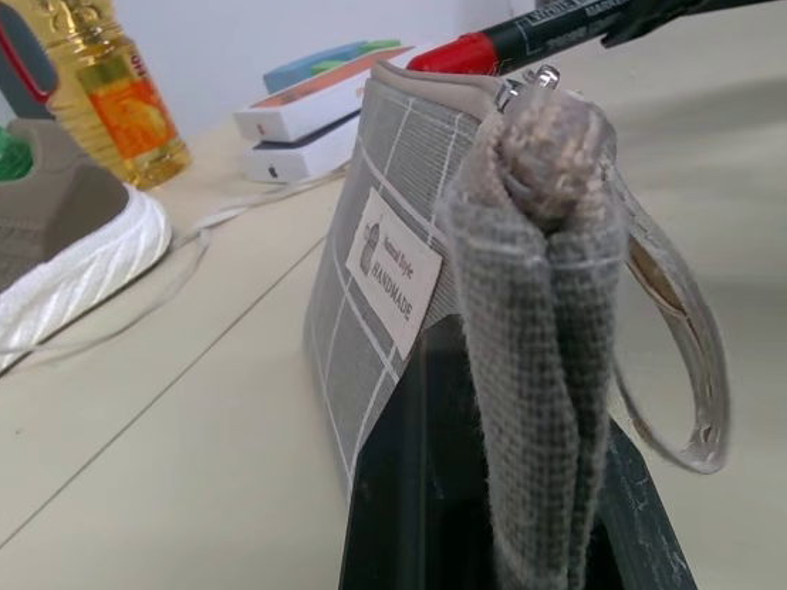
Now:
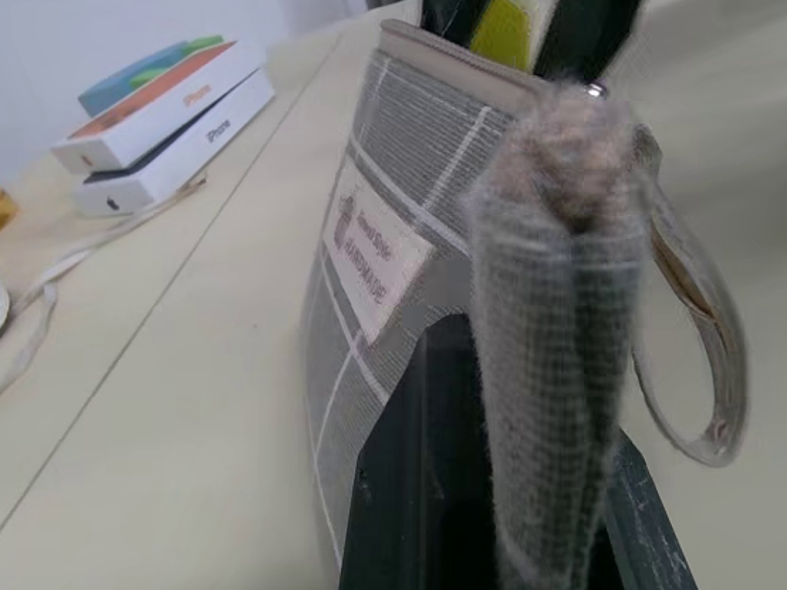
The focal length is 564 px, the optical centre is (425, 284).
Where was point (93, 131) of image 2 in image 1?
[273, 104]
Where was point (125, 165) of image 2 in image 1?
[292, 139]
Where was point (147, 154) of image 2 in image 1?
[313, 133]
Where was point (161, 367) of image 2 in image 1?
[286, 323]
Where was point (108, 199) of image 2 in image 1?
[270, 167]
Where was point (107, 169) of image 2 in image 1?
[276, 140]
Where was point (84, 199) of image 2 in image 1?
[250, 163]
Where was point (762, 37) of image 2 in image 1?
out of view
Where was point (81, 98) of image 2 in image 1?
[265, 77]
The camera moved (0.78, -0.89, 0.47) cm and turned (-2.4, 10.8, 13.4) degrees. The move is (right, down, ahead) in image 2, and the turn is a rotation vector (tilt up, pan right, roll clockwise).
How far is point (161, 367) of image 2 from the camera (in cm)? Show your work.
Match in image 1: (286, 323)
Lens distortion: small
With the camera's turn undone = (286, 323) rotated by (2.4, -10.8, -13.4) degrees = (179, 347)
Disparity in y = 347 - 367 = -20 px
Pixels from centre = 347 - 284 = 63 px
Depth = (focal length * move down - pixels from centre * move ahead) / disparity = (564 * (-0.89) - 63 * 0.47) / (-20) = (-501.96 - 29.61) / (-20) = -531.57 / (-20) = 26.6 cm
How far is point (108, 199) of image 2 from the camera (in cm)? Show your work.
Match in image 1: (270, 167)
Lens distortion: small
With the camera's turn undone = (270, 167) rotated by (2.4, -10.8, -13.4) degrees = (118, 188)
Disparity in y = 188 - 199 = -11 px
Pixels from centre = 188 - 284 = -96 px
Depth = (focal length * move down - pixels from centre * move ahead) / disparity = (564 * (-0.89) - (-96) * 0.47) / (-11) = (-501.96 - (-45.12)) / (-11) = -456.84 / (-11) = 41.5 cm
